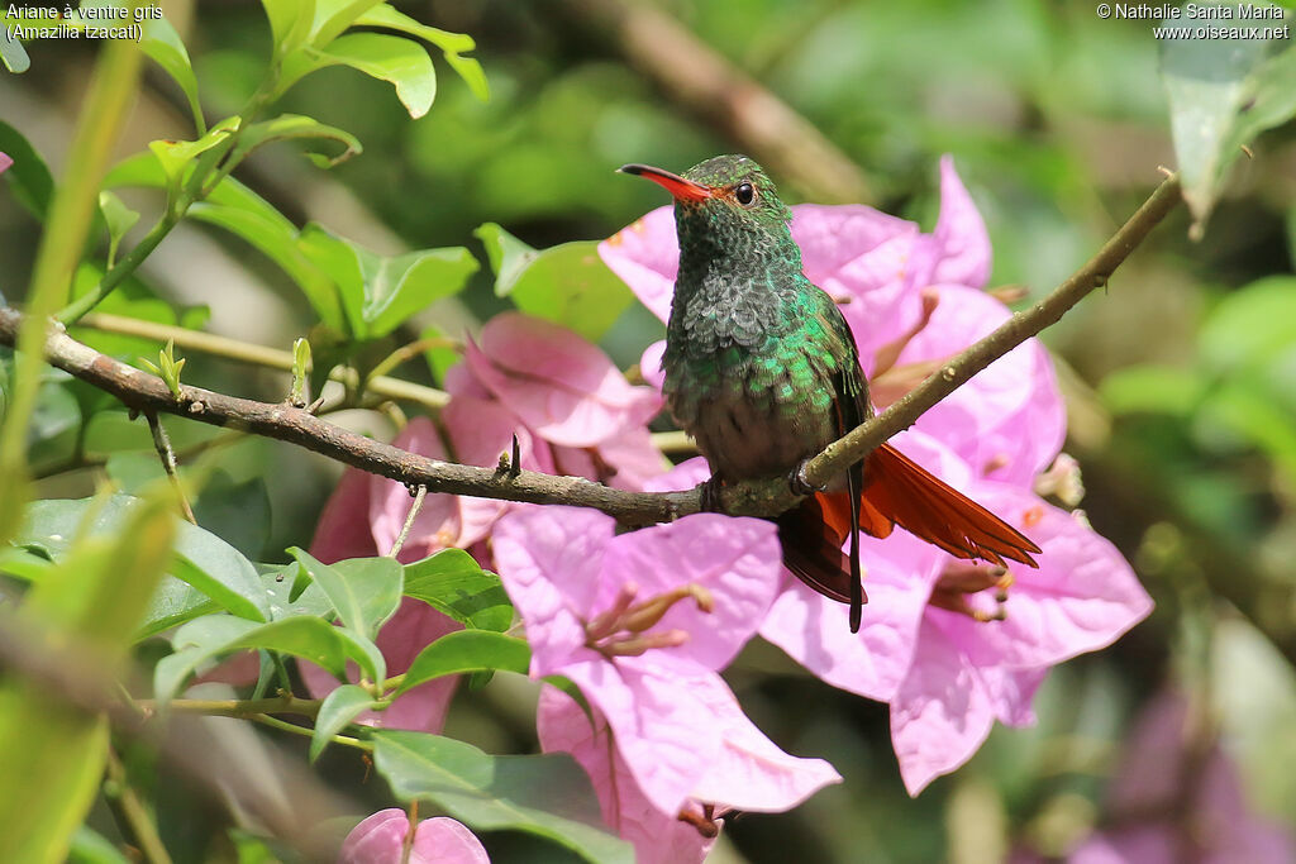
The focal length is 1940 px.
Length of the pink flower petal seen at (694, 738) (longest side)? (Unit: cm)
~4.4 centimetres
Depth to the green leaf seen at (185, 559), please. (Unit: cm)
~28.9 centimetres
